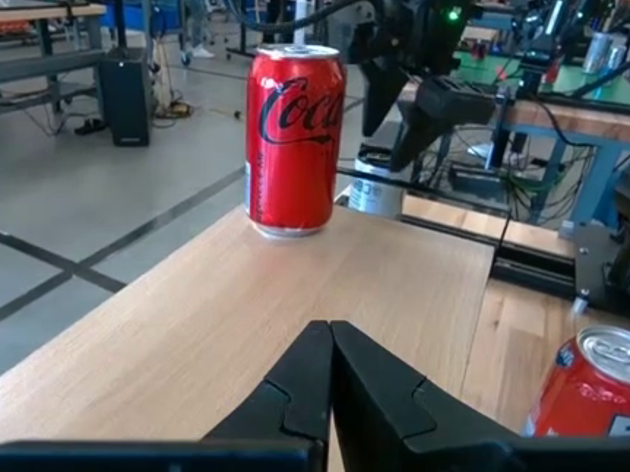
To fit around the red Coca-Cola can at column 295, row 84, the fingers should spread 5.5 cm.
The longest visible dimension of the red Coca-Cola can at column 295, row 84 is 11.1 cm.
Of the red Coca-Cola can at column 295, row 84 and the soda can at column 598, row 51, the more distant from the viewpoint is the soda can.
